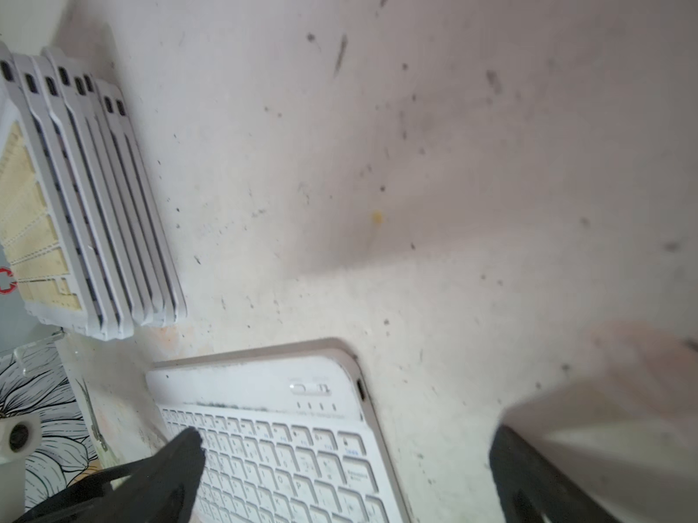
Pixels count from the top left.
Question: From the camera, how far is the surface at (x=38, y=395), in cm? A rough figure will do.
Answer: 55 centimeters

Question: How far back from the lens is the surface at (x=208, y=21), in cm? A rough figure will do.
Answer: 13 centimeters

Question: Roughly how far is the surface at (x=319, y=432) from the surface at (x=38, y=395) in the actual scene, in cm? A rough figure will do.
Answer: 72 centimeters

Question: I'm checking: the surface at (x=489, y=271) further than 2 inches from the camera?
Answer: yes

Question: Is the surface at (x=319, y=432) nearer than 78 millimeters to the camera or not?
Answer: no

